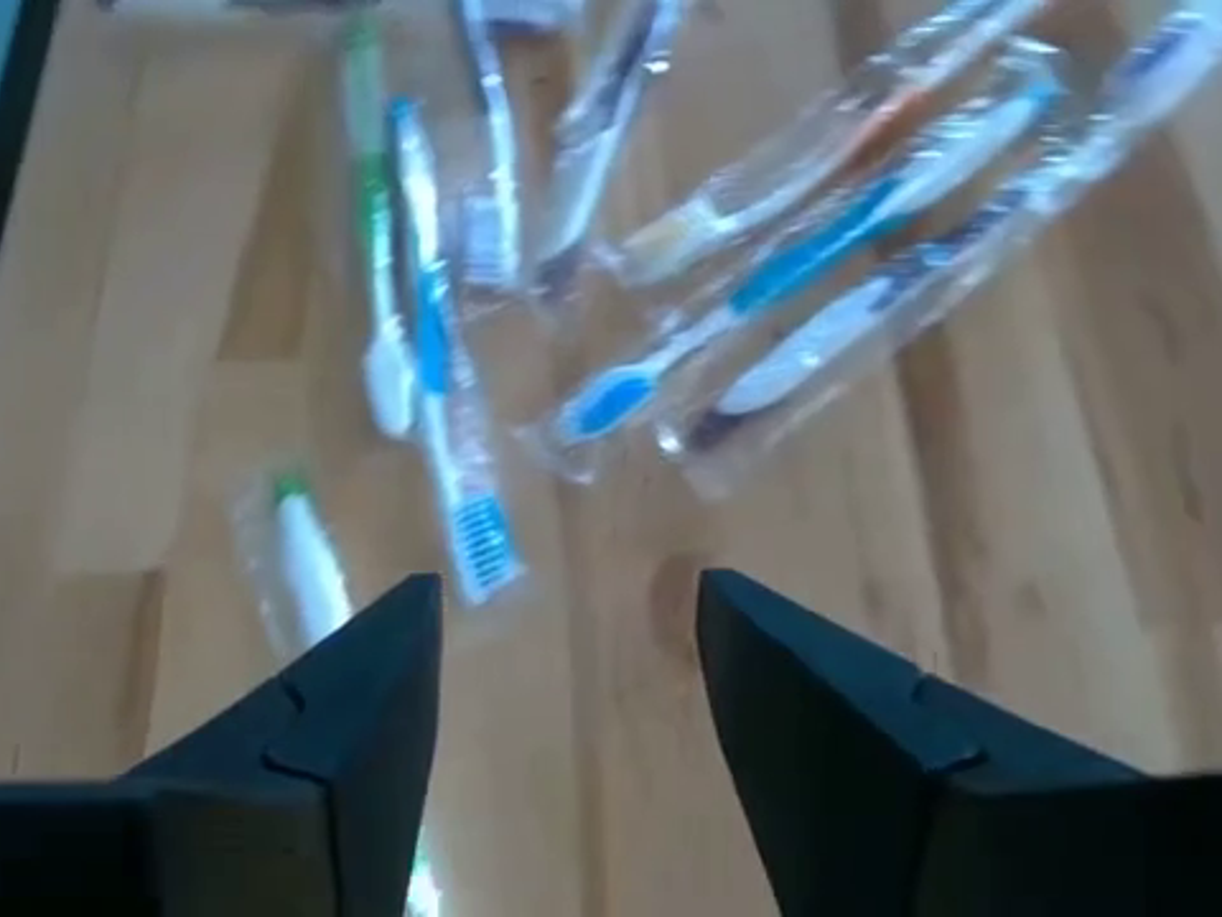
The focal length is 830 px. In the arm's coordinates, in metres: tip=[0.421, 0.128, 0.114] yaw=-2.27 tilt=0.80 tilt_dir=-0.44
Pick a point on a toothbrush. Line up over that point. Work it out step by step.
Toothbrush: pixel (484, 559)
Going straight down, the gripper lands at: (663, 703)
Gap right in the image ≈ -0.045 m
Gap up in the image ≈ 0.038 m
Image right, in the arm's axes = (cos(yaw), sin(yaw)) = (cos(-2.27), sin(-2.27)) = (-0.644, -0.765)
Image up, in the arm's axes = (-sin(yaw), cos(yaw)) = (0.765, -0.644)
Move = gap right × image right + gap up × image up = -0.045 × (-0.644, -0.765) + 0.038 × (0.765, -0.644) = (0.058, 0.010) m
New position = tip + move = (0.421, 0.128) + (0.058, 0.010) = (0.479, 0.138) m
Length of the move = √(0.058² + 0.010²) = 0.059 m
Lined up before the move (within 0.02 m)? 0.059 ≥ 0.02, so no
